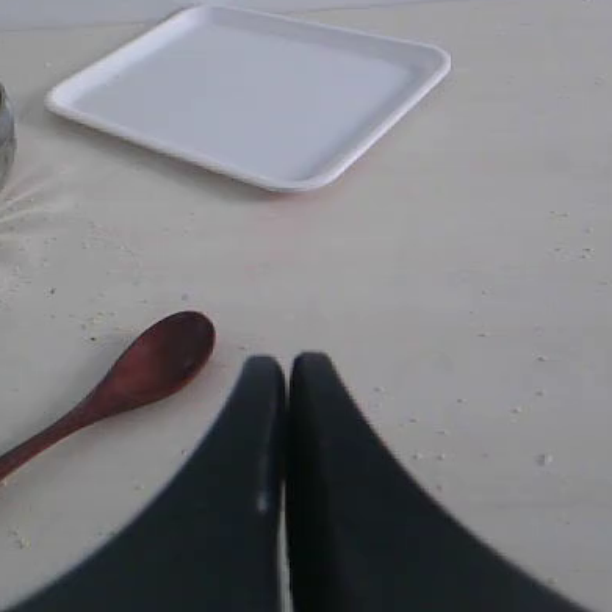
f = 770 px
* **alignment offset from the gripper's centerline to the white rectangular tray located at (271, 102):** left: 8 mm, down: 52 mm
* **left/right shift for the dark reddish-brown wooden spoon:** left: 53 mm
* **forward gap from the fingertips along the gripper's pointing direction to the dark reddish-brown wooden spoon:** 216 mm
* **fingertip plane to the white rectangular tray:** 440 mm
